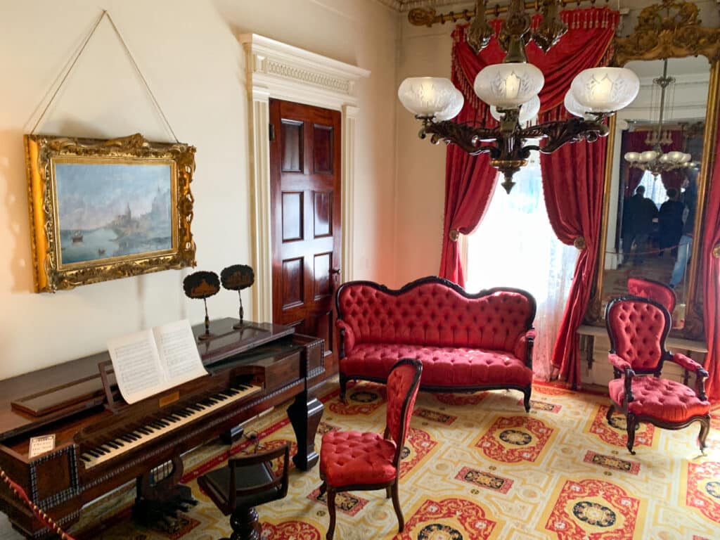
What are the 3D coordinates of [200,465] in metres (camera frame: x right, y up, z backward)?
(-1.06, -1.29, -3.86)

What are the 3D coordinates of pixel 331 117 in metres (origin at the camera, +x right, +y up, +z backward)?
(-0.25, 1.33, -5.07)

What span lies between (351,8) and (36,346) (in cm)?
389

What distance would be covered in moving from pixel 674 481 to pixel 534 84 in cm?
276

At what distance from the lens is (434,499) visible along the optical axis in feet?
11.4

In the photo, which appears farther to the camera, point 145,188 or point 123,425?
point 145,188

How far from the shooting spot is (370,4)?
5527 mm

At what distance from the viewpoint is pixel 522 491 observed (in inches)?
141

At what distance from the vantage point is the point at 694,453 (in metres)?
4.08

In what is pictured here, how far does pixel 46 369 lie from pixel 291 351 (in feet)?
4.41

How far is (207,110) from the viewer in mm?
3879

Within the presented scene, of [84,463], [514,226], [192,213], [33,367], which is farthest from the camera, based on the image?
[514,226]

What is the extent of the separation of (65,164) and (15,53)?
1.82 ft

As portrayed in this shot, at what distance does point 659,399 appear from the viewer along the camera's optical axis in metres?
4.09

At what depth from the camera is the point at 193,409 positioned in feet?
9.95

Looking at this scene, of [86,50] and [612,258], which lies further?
[612,258]

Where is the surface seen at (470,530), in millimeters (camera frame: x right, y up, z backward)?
(604, -1430, -3189)

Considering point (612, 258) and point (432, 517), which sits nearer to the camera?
point (432, 517)

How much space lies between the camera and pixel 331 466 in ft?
10.1

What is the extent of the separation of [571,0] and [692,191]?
6.37ft

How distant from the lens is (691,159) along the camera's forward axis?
16.0ft

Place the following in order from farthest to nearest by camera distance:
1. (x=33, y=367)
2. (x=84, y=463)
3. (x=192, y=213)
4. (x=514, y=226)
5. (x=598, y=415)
(x=514, y=226), (x=598, y=415), (x=192, y=213), (x=33, y=367), (x=84, y=463)

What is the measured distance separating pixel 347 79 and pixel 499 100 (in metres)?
2.86
